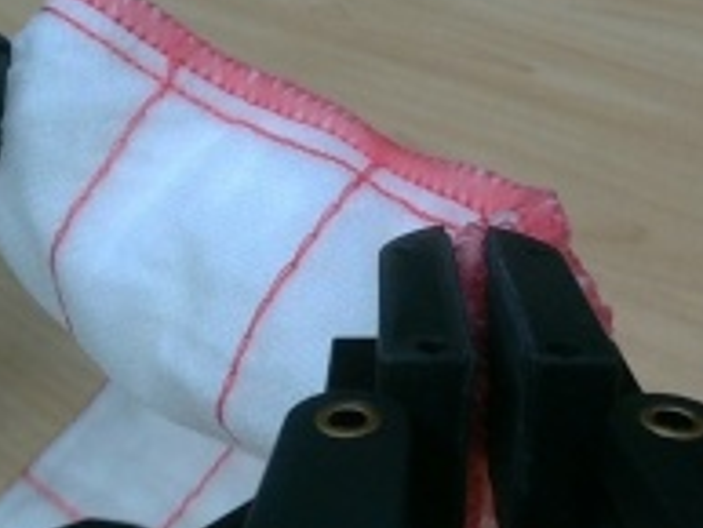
the point at (180, 165) z distance from camera:
12.8 cm.
farther of the point at (508, 9) and the point at (85, 183):
The point at (508, 9).
camera range to the point at (315, 1):
36.7 cm.
range to the point at (30, 147):
13.7 cm.
